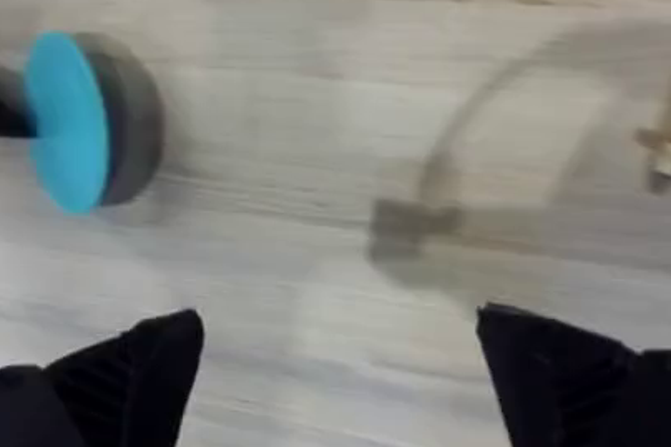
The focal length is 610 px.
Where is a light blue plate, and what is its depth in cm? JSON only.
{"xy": [65, 100], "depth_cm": 40.9}
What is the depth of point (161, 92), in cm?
40.1
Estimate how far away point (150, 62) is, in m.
0.398
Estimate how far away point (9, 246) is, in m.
0.465
